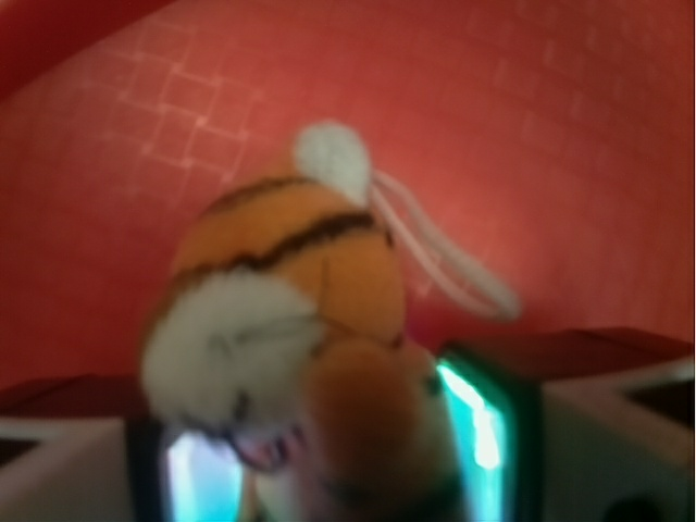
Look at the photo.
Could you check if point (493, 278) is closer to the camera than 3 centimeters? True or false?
false
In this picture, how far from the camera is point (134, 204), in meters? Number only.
0.071
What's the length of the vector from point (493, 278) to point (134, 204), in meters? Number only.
0.074
